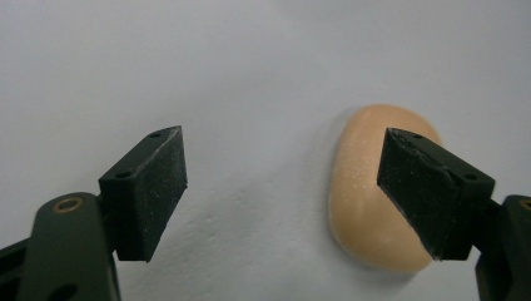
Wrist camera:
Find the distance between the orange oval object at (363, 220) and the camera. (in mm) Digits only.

124

